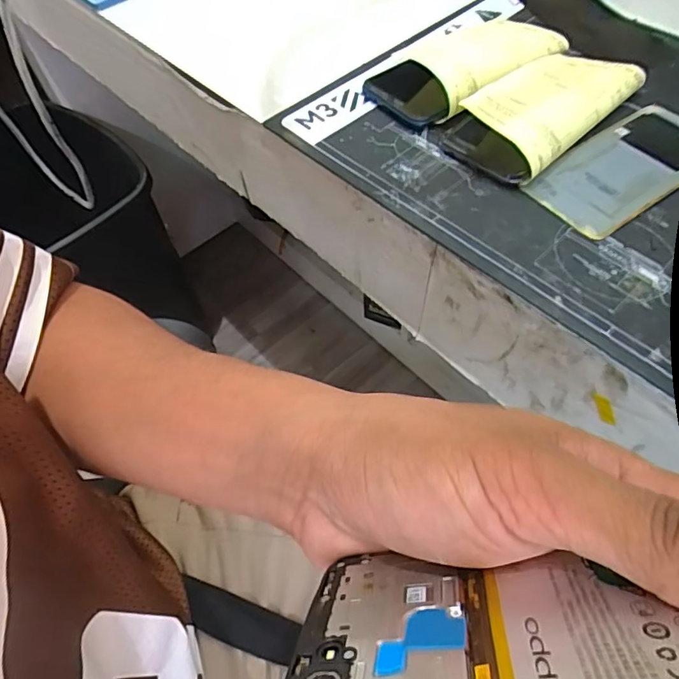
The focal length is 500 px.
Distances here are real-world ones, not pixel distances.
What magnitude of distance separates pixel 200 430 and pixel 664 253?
29.4 centimetres

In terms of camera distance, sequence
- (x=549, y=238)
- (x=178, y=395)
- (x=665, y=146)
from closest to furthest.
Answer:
1. (x=178, y=395)
2. (x=549, y=238)
3. (x=665, y=146)

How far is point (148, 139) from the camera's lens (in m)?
1.06

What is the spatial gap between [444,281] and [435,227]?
38 mm

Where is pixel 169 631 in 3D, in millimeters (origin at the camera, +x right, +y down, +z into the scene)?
(-87, 150, 260)

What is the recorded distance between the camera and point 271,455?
0.17 meters

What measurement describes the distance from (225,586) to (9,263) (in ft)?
0.89

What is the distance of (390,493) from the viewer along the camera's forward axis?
0.437ft

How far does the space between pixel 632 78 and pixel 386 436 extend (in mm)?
388

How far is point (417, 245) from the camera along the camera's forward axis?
1.134 ft

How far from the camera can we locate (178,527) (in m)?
0.40

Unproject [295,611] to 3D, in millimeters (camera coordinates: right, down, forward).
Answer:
(-34, 214, 396)

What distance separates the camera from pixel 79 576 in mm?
219

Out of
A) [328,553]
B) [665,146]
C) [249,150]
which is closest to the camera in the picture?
[328,553]

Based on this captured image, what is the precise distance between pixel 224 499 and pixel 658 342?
24.3cm

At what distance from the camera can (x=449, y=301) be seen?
1.184ft

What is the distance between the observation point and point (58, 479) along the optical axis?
8.68 inches

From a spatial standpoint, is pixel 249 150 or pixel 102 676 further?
pixel 249 150

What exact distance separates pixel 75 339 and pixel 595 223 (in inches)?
12.47

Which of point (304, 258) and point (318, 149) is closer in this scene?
point (318, 149)

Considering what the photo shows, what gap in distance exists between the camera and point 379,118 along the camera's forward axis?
0.40 meters

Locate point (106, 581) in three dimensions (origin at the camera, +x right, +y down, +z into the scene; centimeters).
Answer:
(-10.7, 11.2, 23.3)

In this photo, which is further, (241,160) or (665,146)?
(241,160)
